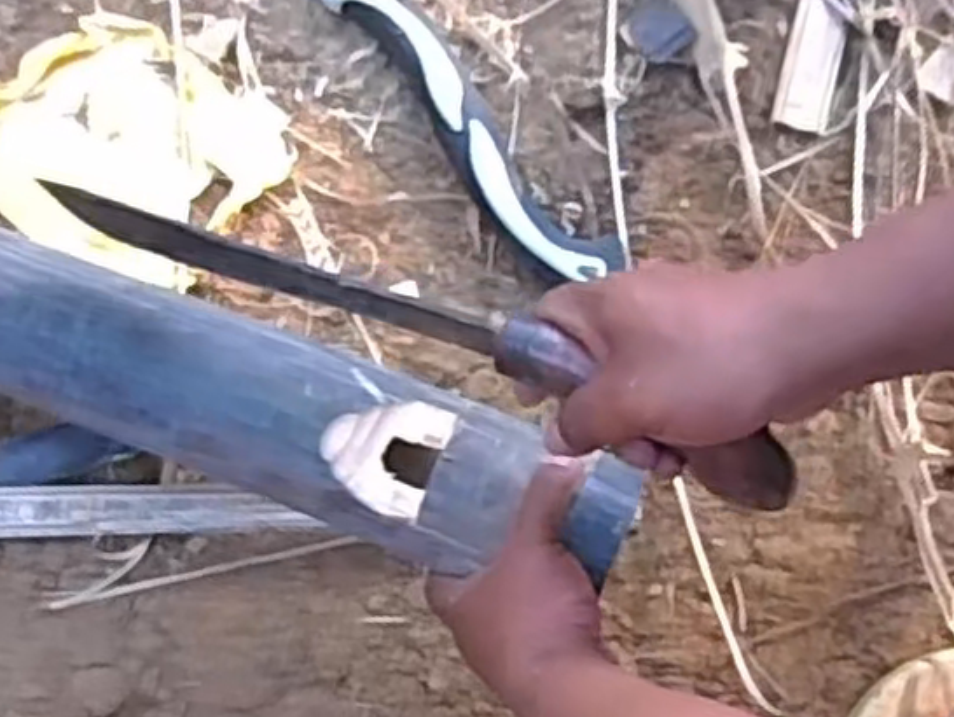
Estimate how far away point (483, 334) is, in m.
0.518
